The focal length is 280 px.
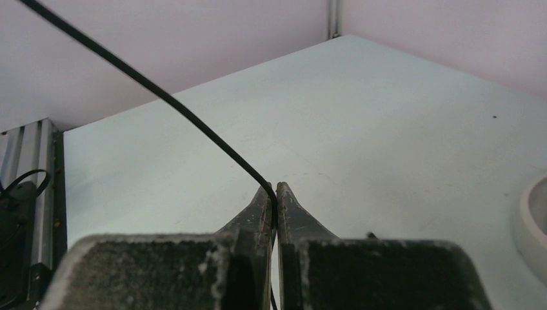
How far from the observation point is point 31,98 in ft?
1.714

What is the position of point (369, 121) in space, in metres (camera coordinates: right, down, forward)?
(0.152, -0.055, 0.448)

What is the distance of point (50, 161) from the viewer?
455 mm

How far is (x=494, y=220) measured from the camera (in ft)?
0.966

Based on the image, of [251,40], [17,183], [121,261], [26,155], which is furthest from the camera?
[251,40]

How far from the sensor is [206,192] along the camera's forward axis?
1.199 ft

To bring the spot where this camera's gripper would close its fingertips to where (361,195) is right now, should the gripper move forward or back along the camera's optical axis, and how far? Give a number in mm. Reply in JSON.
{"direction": "forward", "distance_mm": 188}

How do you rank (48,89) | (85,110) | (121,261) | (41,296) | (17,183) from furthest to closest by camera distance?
1. (85,110)
2. (48,89)
3. (17,183)
4. (41,296)
5. (121,261)

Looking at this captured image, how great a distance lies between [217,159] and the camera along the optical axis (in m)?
0.412

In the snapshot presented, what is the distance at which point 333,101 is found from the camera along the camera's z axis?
19.70 inches

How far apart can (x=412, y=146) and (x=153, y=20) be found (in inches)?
21.29

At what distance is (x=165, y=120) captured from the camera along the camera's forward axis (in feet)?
1.663

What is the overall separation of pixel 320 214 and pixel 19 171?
1.546 feet

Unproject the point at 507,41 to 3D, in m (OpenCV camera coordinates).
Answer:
(0.390, -0.191, 0.462)

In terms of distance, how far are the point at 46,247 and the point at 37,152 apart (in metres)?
0.238

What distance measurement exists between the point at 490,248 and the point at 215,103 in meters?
0.461

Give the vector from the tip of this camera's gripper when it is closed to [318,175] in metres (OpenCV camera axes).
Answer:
(0.058, 0.009, 0.219)

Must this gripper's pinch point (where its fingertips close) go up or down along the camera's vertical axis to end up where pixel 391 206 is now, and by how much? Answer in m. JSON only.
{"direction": "down", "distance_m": 0.041}

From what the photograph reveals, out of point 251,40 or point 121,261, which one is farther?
point 251,40

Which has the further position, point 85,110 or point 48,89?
point 85,110

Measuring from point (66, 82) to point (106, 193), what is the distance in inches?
12.03

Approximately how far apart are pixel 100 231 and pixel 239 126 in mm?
247

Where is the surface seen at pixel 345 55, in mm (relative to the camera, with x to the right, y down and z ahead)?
(162, -231, 644)

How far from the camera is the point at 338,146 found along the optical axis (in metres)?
0.408

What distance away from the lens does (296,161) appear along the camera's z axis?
0.394 meters

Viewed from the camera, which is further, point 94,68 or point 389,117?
point 94,68

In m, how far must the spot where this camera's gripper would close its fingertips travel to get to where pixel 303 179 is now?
0.220
